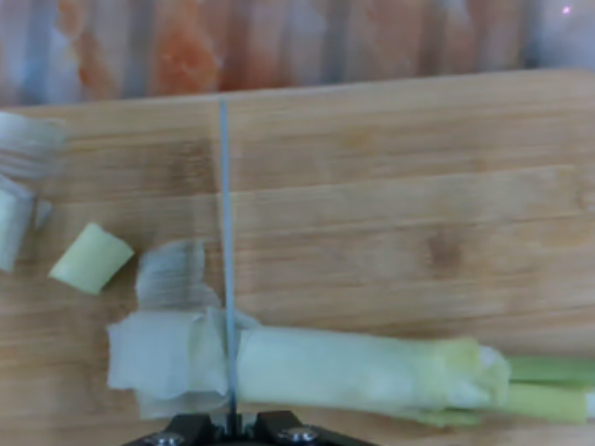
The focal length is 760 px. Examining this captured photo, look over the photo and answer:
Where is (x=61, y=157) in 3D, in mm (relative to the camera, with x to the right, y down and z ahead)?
(-91, -25, 289)

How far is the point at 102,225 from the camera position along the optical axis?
0.952 ft

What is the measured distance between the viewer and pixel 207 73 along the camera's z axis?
31.2cm

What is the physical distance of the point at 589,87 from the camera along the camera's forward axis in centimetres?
31.2

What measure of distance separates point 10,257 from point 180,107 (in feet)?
0.283

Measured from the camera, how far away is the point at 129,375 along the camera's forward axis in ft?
0.927

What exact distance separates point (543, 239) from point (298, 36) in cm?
12.8

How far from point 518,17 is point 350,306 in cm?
14.0

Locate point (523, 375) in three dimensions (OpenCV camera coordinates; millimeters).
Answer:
(87, 59, 305)

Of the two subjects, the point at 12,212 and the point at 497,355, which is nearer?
the point at 12,212

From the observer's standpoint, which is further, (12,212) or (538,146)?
(538,146)

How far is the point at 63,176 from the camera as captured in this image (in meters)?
0.289

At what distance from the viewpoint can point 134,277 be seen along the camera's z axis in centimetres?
29.1

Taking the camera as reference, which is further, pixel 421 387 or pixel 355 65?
pixel 355 65

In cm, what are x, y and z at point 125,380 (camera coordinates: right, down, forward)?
(-6.4, 5.9, 28.3)

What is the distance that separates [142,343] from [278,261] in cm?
6.1

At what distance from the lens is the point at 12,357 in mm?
286

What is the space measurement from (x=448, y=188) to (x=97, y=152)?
0.453 ft

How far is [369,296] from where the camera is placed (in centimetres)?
30.2

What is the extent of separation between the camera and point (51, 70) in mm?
305

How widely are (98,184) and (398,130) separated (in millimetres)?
119
